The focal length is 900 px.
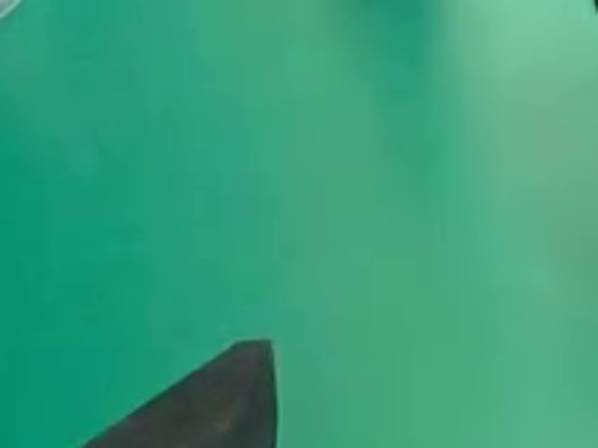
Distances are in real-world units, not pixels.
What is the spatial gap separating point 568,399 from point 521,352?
0.078 feet

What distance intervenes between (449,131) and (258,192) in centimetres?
8.5

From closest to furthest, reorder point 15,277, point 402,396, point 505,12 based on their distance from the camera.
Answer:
point 402,396 < point 15,277 < point 505,12

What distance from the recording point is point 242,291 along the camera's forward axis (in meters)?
0.35

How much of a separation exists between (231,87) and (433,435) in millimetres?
201

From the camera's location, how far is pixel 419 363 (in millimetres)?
312

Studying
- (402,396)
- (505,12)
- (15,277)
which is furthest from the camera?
(505,12)

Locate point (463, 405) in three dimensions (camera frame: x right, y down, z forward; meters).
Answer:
(0.056, 0.061, 0.298)

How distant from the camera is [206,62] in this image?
43.8cm

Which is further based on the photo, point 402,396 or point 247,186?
point 247,186

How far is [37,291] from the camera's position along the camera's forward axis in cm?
36.7

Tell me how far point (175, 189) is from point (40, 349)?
0.09m

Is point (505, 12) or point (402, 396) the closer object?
point (402, 396)

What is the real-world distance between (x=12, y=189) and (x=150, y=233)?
0.247 feet

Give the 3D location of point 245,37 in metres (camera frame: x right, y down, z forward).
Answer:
(-0.025, -0.092, 0.445)

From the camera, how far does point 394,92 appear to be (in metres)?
0.40

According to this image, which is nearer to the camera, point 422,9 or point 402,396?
point 402,396

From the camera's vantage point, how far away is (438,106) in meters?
0.39

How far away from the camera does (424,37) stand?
42.1 centimetres

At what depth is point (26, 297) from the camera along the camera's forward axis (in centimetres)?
36.6

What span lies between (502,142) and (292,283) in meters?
0.11

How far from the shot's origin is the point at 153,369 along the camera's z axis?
0.33 m

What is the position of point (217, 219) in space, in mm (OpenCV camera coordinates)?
(-33, -2, 373)
